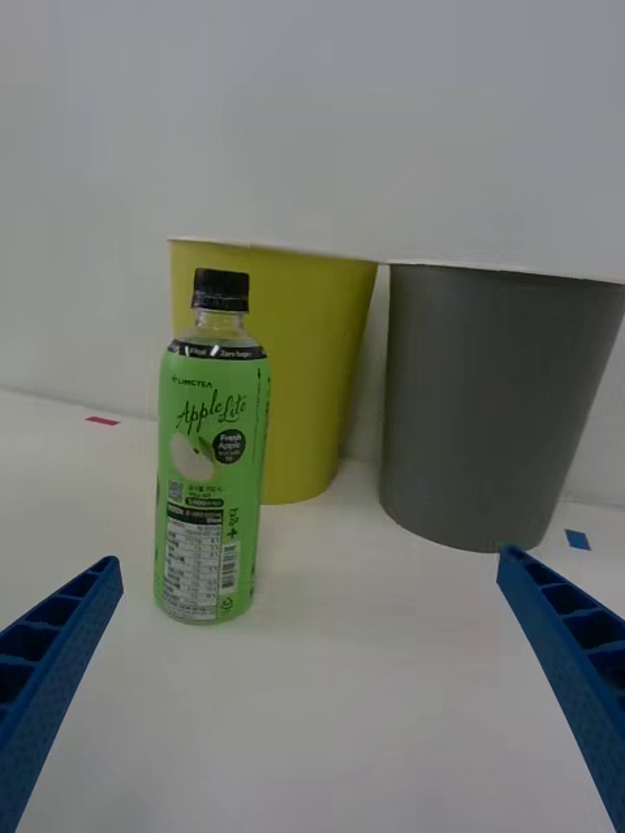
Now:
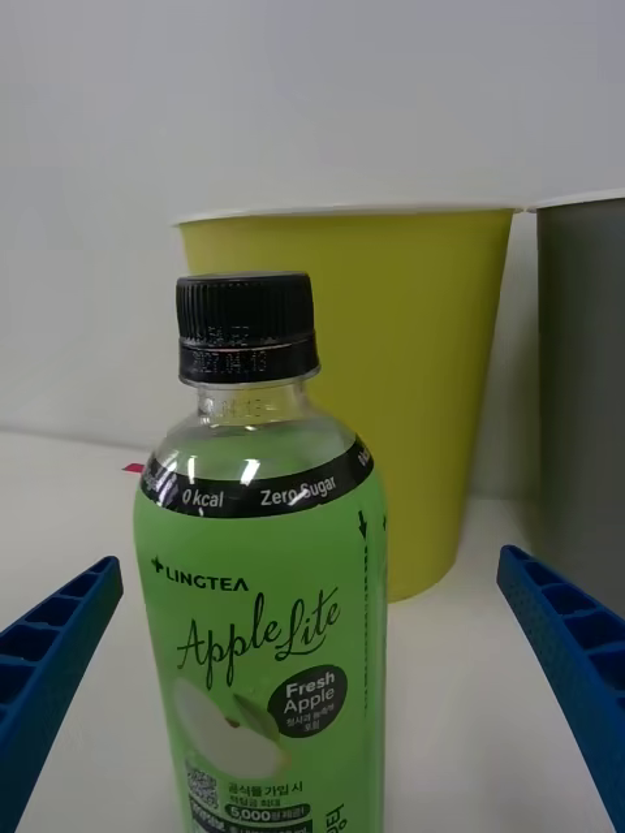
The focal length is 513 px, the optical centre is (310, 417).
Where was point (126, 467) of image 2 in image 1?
[89, 419]
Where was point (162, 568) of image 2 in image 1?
[176, 379]
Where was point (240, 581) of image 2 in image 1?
[209, 383]
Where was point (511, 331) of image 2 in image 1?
[380, 342]
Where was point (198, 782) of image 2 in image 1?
[174, 490]
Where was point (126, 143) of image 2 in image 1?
[124, 174]
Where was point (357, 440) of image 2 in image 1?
[261, 346]
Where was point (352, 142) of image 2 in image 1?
[287, 203]
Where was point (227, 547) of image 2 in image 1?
[205, 369]
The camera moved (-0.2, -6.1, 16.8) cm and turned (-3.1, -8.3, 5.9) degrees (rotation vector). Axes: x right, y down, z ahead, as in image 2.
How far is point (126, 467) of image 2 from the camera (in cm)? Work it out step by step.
Same point in image 1: (89, 419)
Lens distortion: small
With the camera's turn undone = (89, 419) rotated by (3.1, 8.3, -5.9) degrees = (172, 410)
Parallax in y = 410 - 467 = -57 px
Pixels from centre = 410 - 417 = -7 px
Depth = (focal length · move down - pixels from centre · move ahead) / parallax = (513 · (-6.1) - (-7) · 16.8) / (-57) = (-3129.3 - (-117.6)) / (-57) = -3011.7 / (-57) = 52.8 cm
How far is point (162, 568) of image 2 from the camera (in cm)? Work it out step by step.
Same point in image 1: (176, 379)
Lens distortion: small
With the camera's turn undone = (176, 379) rotated by (3.1, 8.3, -5.9) degrees = (248, 362)
Parallax in y = 362 - 568 = -206 px
Pixels from centre = 362 - 417 = -55 px
Depth = (focal length · move down - pixels from centre · move ahead) / parallax = (513 · (-6.1) - (-55) · 16.8) / (-206) = (-3129.3 - (-924)) / (-206) = -2205.3 / (-206) = 10.7 cm
